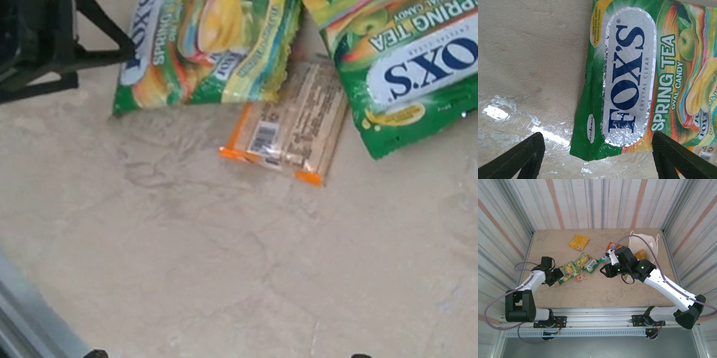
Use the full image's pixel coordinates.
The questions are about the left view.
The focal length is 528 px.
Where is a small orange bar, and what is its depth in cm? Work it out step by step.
Pixel: (289, 119)
Endpoints: (271, 169), (305, 59)
Size in pixels = sqrt((305 - 271)^2 + (169 - 59)^2) = 115 px
Actual size: about 8.5 cm
Distance from the camera = focal length * actual size / size in pixels = 528 * 8.5 / 115 = 39.0 cm
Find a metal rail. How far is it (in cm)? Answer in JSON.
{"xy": [9, 317], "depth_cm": 45.2}
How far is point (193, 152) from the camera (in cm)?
41.5
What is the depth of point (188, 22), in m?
0.409
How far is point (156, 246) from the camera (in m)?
0.407
